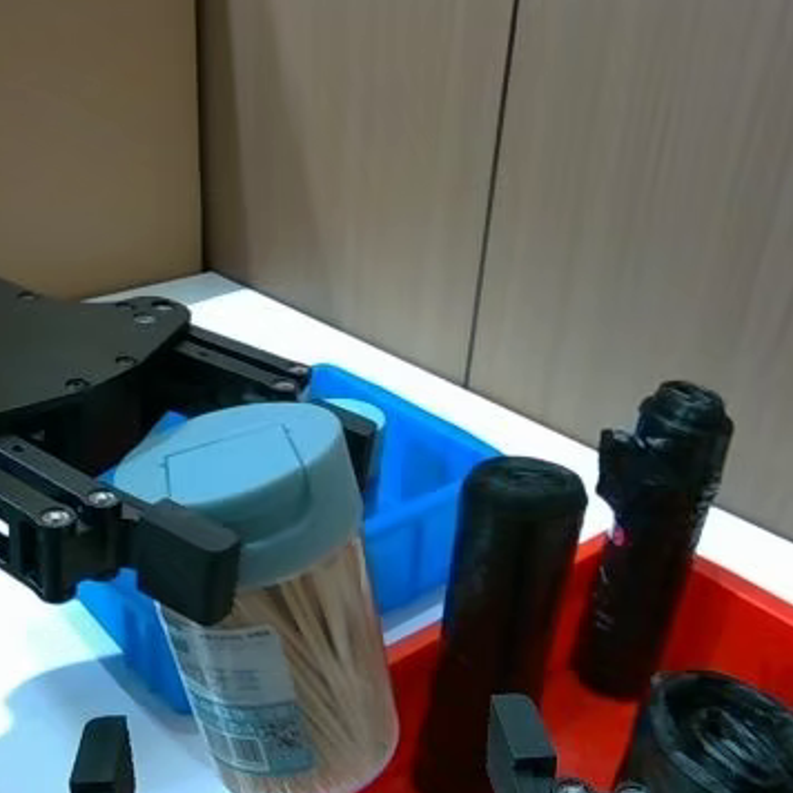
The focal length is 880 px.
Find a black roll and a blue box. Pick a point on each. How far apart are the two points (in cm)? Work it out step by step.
Black roll: at (520, 506), depth ≈ 30.2 cm
Blue box: at (431, 455), depth ≈ 55.0 cm
Gap in the image plane ≈ 2.0 cm
Depth gap = 55.0 − 30.2 = 24.8 cm
Total distance = √(gap in the image plane² + depth gap²) = √(2.0² + 24.8²) = 24.9 cm
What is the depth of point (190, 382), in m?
0.224
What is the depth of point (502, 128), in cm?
64.6
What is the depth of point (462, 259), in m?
0.713
